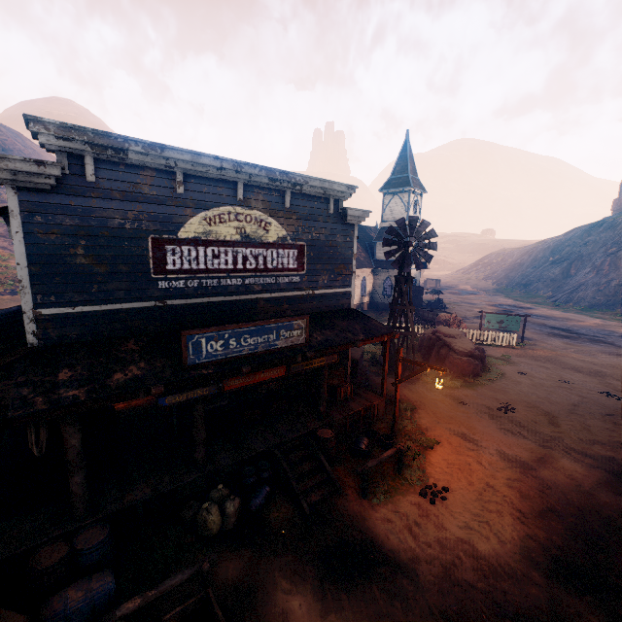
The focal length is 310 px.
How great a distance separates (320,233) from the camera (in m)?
11.3

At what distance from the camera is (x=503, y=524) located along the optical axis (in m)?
7.72

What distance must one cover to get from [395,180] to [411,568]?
114 ft

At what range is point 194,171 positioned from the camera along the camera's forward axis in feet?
27.0

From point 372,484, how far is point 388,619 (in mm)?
3366

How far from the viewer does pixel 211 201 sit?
8.71m

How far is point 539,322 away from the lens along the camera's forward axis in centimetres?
3228

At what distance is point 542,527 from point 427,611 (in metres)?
4.03

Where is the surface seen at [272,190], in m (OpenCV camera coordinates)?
(-1.21, -3.79, 9.83)

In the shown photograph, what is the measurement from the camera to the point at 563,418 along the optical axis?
1288 cm

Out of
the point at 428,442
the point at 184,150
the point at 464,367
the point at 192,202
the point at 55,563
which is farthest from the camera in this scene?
the point at 464,367

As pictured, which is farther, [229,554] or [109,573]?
[229,554]

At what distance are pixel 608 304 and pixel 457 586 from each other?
1874 inches

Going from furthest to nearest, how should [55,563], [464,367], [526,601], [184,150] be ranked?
[464,367] > [184,150] > [526,601] > [55,563]

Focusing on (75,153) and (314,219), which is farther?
(314,219)

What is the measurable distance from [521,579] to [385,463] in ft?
13.3

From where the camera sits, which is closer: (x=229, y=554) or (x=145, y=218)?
(x=229, y=554)

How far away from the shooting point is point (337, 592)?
6.07 m

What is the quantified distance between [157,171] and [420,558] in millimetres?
10904

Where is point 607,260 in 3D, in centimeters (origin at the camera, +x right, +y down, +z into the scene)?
(4233, -714, 4434)

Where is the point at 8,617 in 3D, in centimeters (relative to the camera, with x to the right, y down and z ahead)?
(-467, 473, 479)

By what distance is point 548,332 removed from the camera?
90.8 ft

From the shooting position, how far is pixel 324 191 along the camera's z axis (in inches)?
426
